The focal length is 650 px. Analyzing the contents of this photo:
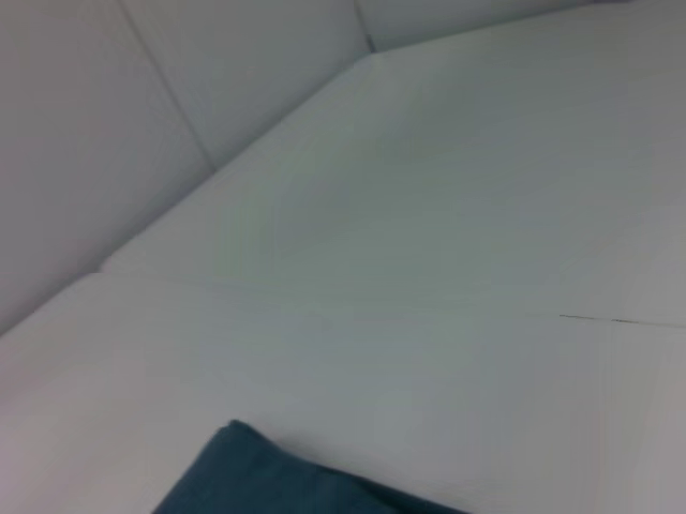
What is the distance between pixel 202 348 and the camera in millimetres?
500

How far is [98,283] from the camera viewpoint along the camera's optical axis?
701 millimetres

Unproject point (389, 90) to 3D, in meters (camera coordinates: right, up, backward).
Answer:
(0.055, 0.227, -0.872)

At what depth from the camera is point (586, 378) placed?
0.325 m

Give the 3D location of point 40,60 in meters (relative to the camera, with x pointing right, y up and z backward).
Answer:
(-0.331, 0.214, -0.704)

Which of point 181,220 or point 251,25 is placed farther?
point 251,25

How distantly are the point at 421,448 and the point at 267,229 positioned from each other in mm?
360

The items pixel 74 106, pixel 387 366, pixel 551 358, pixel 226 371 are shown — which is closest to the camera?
pixel 551 358

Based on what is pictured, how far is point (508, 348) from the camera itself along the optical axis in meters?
0.364

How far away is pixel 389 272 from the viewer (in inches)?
18.96

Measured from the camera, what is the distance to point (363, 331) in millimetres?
431

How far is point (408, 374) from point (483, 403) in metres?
0.055

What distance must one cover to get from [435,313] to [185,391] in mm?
184

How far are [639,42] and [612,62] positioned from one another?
0.161ft

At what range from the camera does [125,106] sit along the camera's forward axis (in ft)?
2.571

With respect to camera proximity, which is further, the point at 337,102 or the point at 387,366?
the point at 337,102

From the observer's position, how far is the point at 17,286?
71.2 cm

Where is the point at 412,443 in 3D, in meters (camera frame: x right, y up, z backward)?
(0.032, -0.094, -0.332)

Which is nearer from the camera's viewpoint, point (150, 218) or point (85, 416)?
point (85, 416)

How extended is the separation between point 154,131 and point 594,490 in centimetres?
69.3

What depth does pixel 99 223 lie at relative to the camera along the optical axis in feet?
2.538

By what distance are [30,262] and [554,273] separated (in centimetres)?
57.2

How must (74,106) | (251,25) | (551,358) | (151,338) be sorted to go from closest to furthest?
(551,358)
(151,338)
(74,106)
(251,25)
